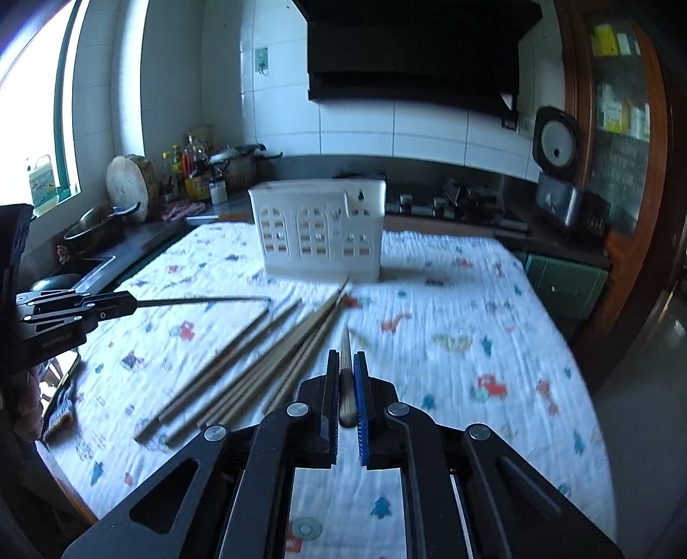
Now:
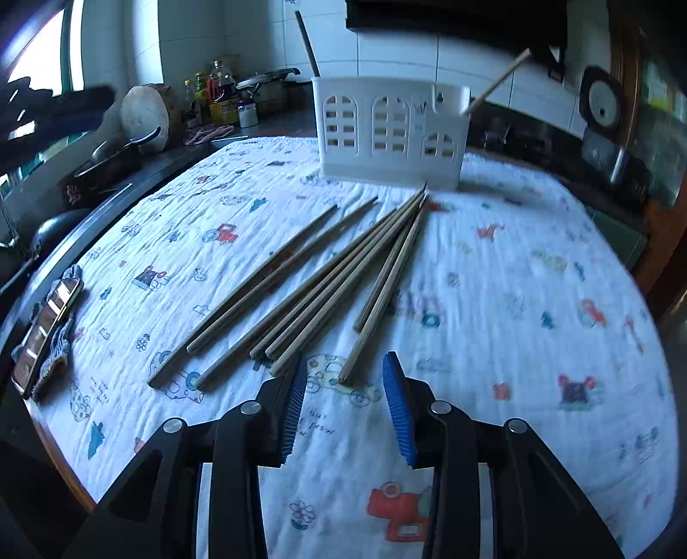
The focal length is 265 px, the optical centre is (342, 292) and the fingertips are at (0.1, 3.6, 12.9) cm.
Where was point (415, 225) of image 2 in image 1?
[324, 327]
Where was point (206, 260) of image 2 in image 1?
[172, 353]
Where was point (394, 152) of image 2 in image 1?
[319, 254]
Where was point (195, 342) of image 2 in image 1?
[164, 413]
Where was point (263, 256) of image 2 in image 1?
[211, 353]
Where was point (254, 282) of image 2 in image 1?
[204, 373]
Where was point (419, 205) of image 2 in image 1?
[335, 304]
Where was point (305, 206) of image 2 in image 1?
[245, 308]
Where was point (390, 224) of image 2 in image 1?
[304, 327]
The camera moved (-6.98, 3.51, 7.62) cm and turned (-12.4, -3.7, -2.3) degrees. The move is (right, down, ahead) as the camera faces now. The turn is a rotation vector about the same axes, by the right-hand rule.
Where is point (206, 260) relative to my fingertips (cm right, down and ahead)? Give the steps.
Match in image 1: (172, 353)
Lens distortion: too large to triangulate
Estimated depth ≈ 22.3 cm
Right of the camera ≈ -12.7 cm
Down from the camera ≈ -3.0 cm
From the fingertips = (right, down, depth) - fingertips = (-12.7, -3.0, 22.3) - (0.1, 3.6, 12.9) = (-12.8, -6.6, 9.4) cm
Between the fingers? no
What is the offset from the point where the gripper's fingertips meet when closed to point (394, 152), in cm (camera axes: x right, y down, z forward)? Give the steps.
Match in image 1: (319, 254)
Lens distortion: too large to triangulate
Estimated depth ≈ 28.7 cm
Right of the camera ≈ 6.4 cm
Down from the camera ≈ -17.2 cm
From the fingertips = (right, down, depth) - fingertips = (6.4, -17.2, 28.7) - (0.1, 3.6, 12.9) = (6.3, -20.8, 15.8) cm
Between the fingers? no
